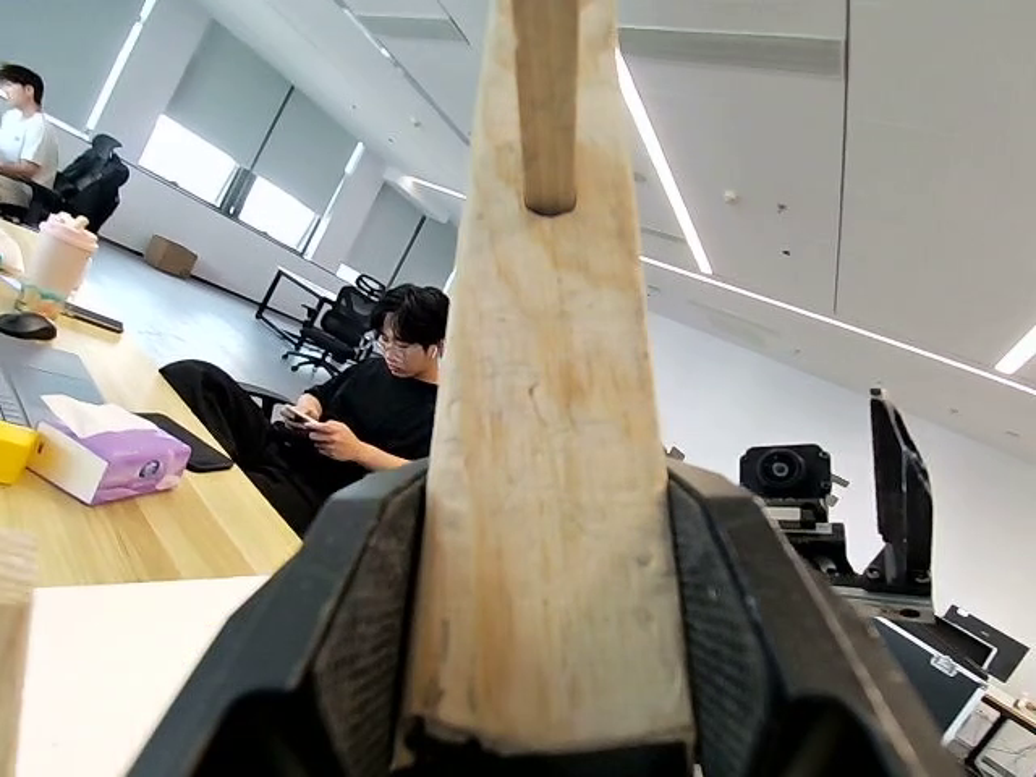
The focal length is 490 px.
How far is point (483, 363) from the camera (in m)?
0.093
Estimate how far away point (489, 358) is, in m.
0.093
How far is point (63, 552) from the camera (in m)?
0.470
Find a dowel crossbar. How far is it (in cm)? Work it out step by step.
Location: (546, 97)
Opposite edges: (518, 108), (577, 108)
Size in the image = 577 - 518 = 59 px
Physical size ≈ 1.1 cm
Distance from the camera = focal length * physical size / size in the image = 490 * 1.1 / 59 = 9.1 cm
